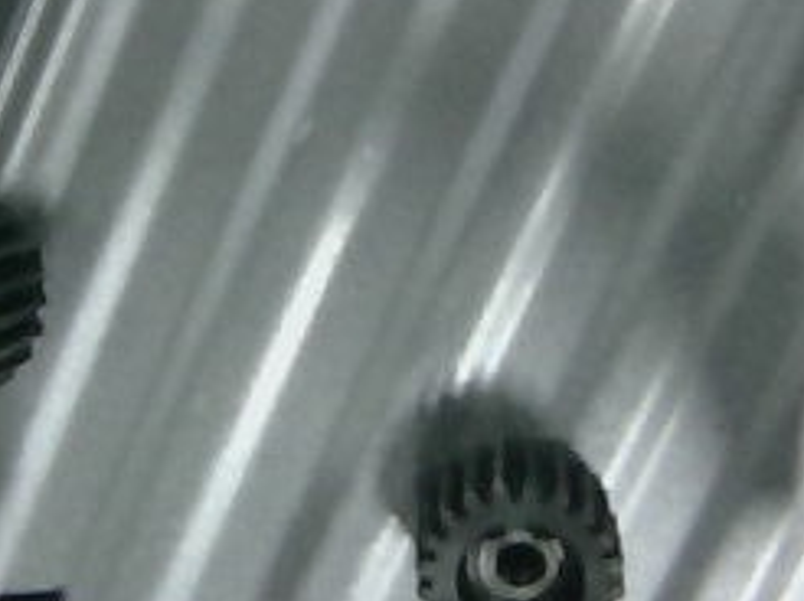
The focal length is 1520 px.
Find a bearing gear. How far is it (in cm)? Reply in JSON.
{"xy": [514, 517], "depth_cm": 15.7}
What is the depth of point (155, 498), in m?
0.169
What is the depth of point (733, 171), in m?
0.159
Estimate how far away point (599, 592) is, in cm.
15.7
